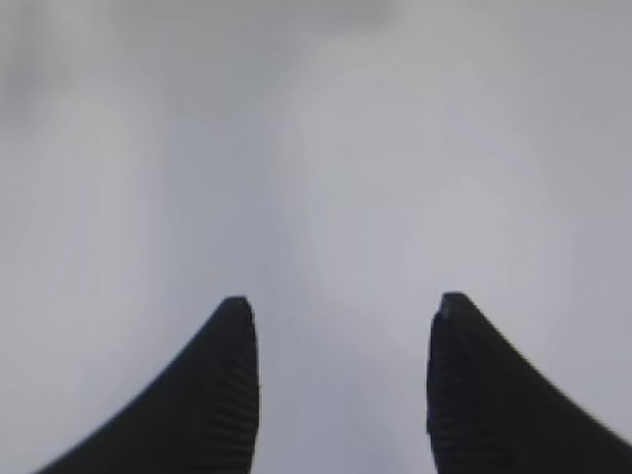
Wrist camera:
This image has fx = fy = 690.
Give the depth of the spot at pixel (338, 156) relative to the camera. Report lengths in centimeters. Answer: About 25.6 cm.
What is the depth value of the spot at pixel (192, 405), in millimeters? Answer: Depth: 86 mm.
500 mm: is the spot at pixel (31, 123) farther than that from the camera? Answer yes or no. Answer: No
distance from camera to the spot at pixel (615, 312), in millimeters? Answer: The camera is 264 mm from the spot at pixel (615, 312).
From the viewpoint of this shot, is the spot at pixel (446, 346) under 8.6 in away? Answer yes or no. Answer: Yes
